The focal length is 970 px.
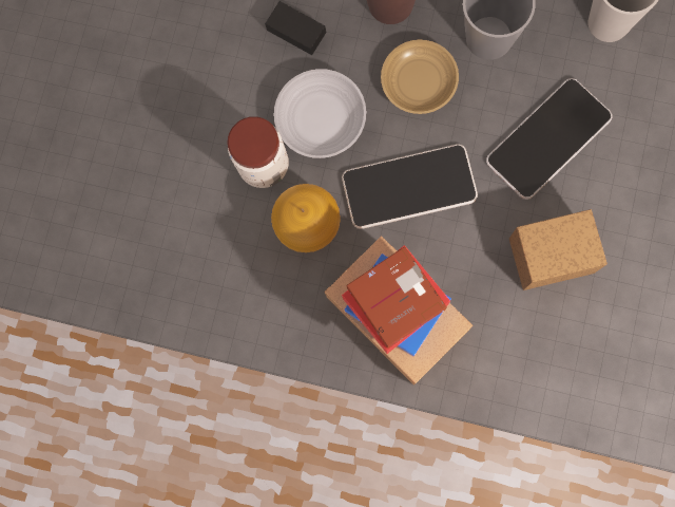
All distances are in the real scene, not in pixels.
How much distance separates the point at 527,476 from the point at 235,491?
1.818ft

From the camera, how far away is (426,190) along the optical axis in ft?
3.863

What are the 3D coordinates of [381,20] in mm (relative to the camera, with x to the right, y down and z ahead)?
(55, -293, 1217)

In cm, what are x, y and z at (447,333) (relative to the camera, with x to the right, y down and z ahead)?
(12.6, 9.1, 110.3)

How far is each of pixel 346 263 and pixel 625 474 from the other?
923 millimetres

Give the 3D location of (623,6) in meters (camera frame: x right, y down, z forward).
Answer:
(0.355, -0.306, 1.203)

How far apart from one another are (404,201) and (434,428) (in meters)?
0.785

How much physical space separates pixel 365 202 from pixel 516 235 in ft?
0.615

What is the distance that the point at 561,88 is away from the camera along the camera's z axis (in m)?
1.191

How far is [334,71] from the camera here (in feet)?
3.910

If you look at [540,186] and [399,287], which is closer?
[399,287]

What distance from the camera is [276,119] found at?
46.65 inches

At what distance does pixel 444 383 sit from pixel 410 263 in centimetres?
19.4

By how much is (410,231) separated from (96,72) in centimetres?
45.0

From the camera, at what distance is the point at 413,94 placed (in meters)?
1.203

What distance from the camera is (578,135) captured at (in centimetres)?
118.0

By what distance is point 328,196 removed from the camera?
1131mm

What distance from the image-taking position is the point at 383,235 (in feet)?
3.868

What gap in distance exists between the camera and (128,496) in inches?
72.85
